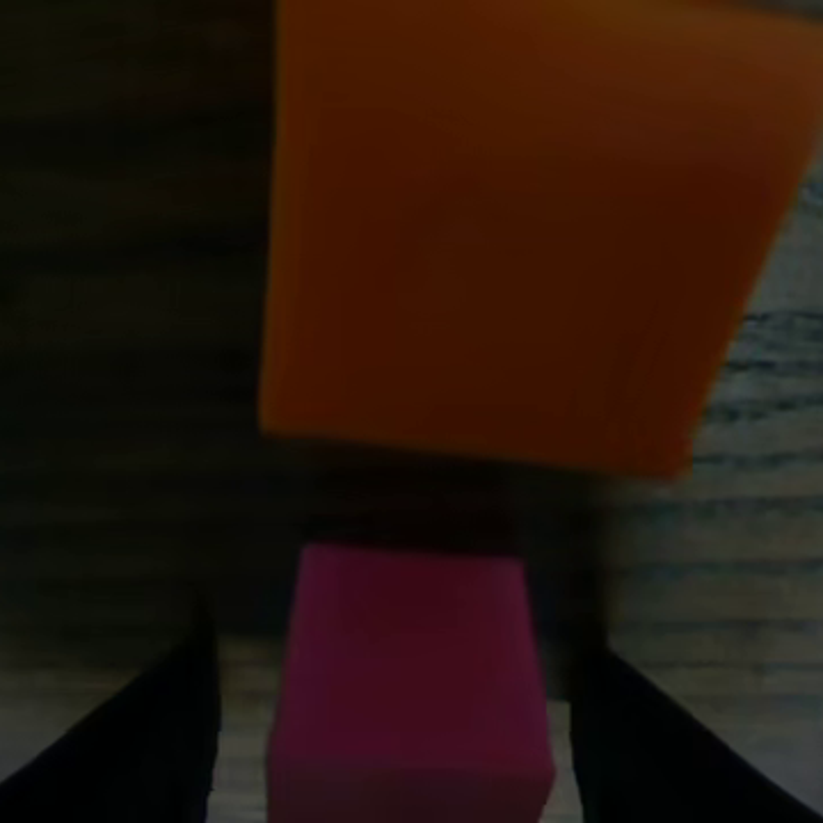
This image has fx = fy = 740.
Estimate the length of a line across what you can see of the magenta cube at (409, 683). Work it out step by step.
Real size ~ 2.5 cm
Opposite edges: (284, 683), (540, 683)
Size in pixels = 540 - 284 = 256 px
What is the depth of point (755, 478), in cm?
7.8
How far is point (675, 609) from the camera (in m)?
0.090
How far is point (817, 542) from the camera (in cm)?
8.3
